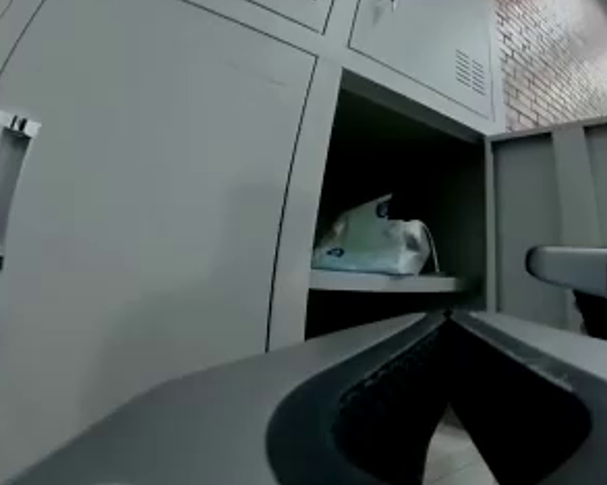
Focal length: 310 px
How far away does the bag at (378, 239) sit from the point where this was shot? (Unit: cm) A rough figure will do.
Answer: 39 centimetres
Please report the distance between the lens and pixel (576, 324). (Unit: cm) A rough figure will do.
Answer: 27 centimetres
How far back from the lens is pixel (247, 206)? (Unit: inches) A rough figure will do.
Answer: 11 inches
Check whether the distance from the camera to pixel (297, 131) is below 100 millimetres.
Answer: no
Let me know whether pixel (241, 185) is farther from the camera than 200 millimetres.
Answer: yes
